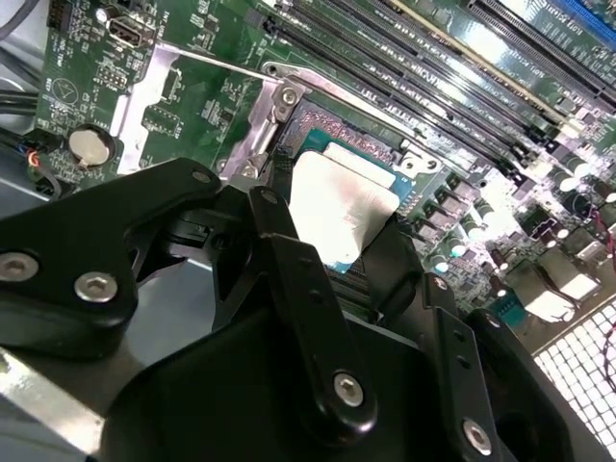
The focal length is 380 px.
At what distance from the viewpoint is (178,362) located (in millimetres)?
61

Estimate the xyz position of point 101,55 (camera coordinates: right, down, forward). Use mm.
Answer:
(-95, -81, 176)

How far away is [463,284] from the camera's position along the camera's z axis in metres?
0.25

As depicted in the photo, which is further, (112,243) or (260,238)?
(260,238)

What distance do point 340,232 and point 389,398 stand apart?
0.288 feet

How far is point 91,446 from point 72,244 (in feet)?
0.11

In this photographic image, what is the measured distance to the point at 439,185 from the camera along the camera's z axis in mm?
207

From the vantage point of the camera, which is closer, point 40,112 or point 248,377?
point 248,377

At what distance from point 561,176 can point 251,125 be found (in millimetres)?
162

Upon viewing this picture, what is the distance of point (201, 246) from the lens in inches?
4.13

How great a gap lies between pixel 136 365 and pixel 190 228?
44mm

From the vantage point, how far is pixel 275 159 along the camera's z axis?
0.454ft

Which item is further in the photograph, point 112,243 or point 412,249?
point 412,249

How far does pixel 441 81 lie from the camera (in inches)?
6.91

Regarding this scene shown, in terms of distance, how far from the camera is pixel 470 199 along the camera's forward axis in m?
0.21

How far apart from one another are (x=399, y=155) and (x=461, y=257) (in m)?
0.08

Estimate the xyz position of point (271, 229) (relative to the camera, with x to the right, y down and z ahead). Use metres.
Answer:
(-0.009, 0.000, 0.095)

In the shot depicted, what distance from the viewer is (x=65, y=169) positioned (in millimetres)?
210

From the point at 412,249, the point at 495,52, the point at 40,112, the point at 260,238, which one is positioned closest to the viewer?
the point at 260,238

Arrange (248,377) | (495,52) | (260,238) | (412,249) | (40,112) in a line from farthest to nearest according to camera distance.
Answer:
(40,112) > (495,52) > (412,249) > (260,238) > (248,377)

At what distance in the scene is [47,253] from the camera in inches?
2.44

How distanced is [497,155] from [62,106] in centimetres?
22.1

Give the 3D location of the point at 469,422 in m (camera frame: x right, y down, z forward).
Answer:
(0.029, 0.035, 0.068)
